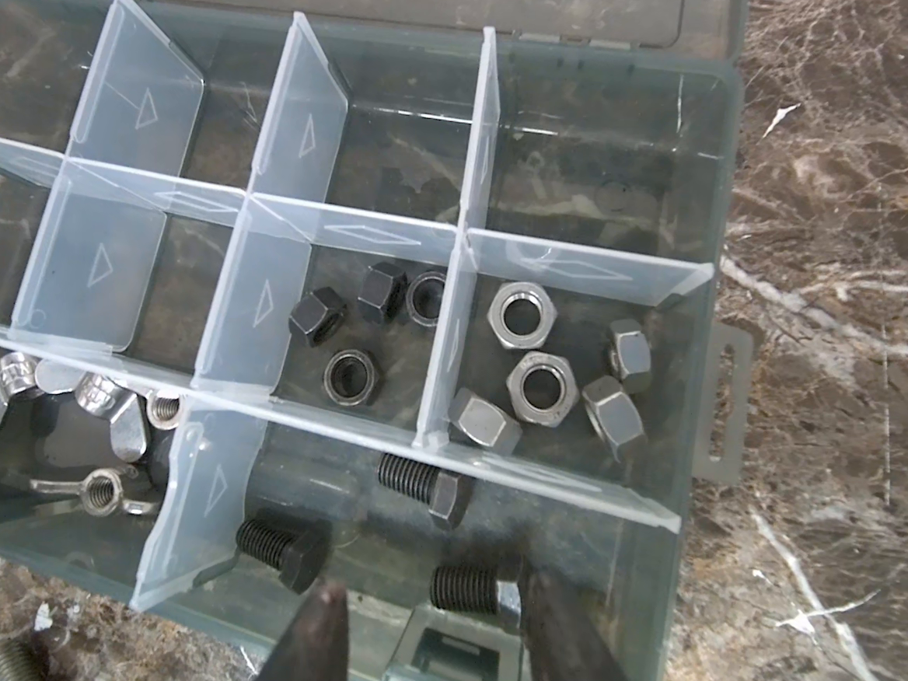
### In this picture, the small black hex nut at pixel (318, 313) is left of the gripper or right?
left

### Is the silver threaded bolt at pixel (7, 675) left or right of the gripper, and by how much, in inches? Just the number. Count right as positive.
-6.6

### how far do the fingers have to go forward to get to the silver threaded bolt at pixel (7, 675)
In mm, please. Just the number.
62

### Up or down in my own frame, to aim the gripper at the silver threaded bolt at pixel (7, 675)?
down

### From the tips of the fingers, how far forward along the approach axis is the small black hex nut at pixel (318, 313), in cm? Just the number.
11.5

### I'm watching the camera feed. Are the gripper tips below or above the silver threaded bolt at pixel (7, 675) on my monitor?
above

